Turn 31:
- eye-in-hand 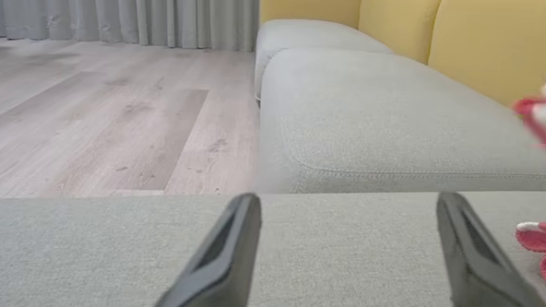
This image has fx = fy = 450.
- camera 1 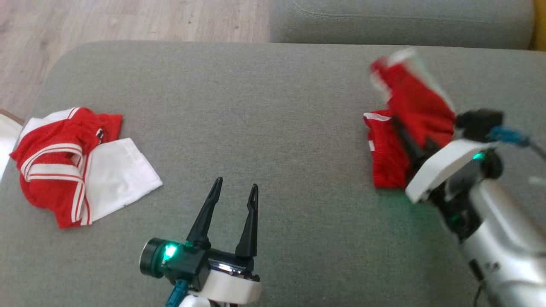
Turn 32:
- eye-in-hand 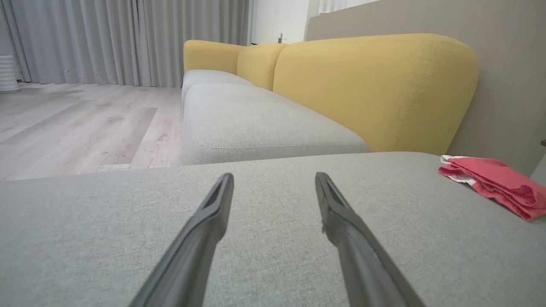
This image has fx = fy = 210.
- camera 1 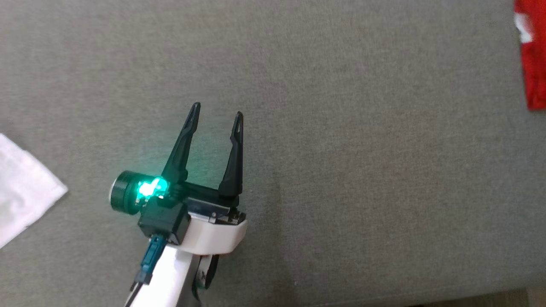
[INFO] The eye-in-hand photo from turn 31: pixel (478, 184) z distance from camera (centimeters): 63.0
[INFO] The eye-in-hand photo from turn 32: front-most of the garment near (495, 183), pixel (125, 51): garment near (495, 183)
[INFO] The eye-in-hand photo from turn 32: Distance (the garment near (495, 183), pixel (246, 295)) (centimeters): 40.3
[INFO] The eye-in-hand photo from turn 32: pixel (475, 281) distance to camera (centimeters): 16.8
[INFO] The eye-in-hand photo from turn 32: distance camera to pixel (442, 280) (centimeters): 16.6
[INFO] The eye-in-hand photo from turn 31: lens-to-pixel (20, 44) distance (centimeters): 344.8
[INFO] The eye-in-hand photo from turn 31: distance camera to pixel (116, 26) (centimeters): 366.3
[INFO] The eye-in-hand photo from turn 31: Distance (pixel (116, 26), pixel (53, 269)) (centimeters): 364.3
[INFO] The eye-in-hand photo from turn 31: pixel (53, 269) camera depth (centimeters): 32.5
